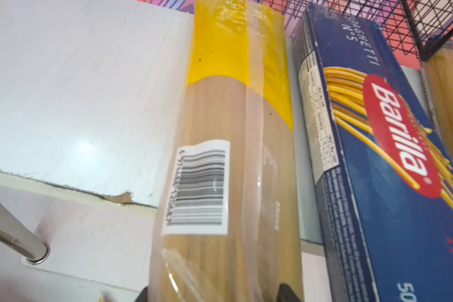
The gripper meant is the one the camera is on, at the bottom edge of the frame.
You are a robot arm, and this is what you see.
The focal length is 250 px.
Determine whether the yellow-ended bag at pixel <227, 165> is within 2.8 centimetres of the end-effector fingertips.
nope

